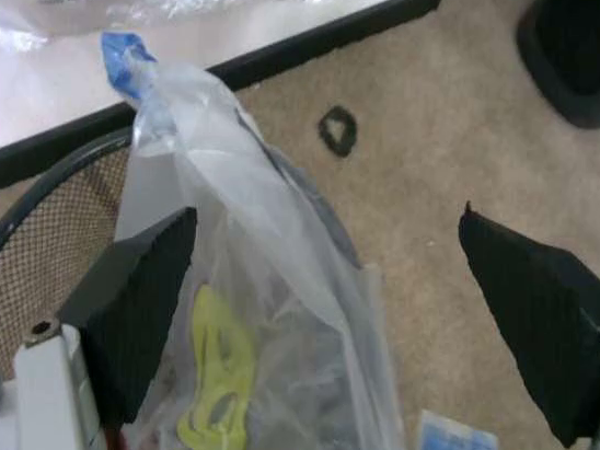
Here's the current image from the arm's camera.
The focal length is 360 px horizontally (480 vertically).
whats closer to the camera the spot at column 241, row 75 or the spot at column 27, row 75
the spot at column 27, row 75
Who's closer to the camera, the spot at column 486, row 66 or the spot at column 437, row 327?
the spot at column 437, row 327
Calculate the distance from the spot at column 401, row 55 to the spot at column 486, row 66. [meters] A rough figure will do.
0.16m
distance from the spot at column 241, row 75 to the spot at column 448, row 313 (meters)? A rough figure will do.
0.39m
